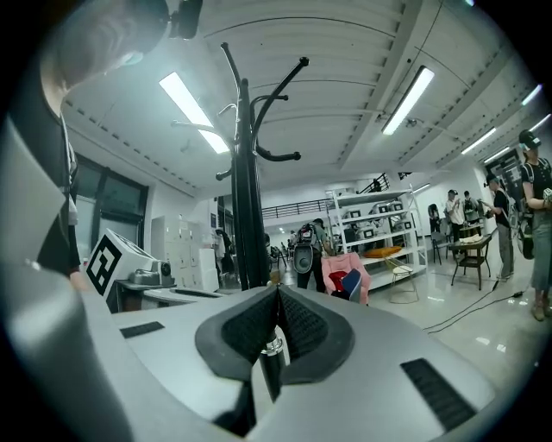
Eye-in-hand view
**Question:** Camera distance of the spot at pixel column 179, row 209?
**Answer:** 268.9cm.

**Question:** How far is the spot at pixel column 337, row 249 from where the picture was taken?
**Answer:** 270.8cm.

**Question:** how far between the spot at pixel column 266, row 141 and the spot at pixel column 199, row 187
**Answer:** 227.5cm.

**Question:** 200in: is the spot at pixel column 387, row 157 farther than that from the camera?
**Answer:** No.

